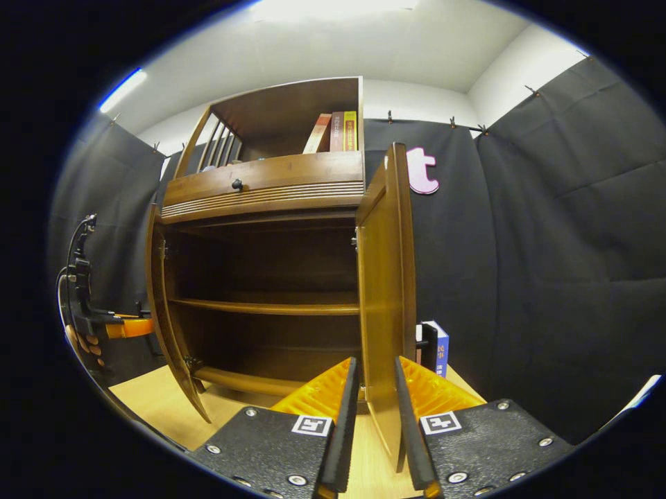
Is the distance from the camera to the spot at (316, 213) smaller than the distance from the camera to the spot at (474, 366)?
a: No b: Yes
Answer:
b
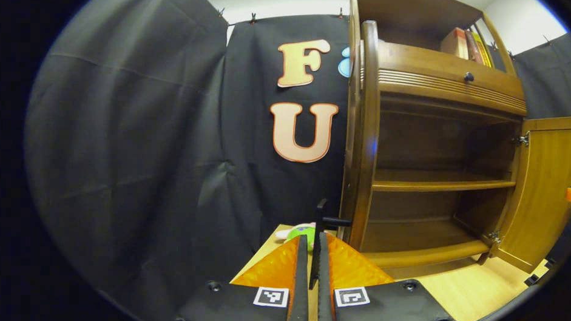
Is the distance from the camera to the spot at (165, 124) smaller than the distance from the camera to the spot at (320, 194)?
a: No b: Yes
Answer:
b
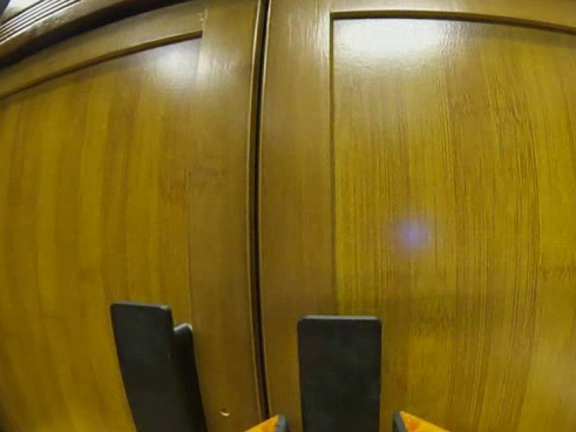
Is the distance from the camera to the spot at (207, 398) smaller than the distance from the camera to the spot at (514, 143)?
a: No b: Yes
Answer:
a
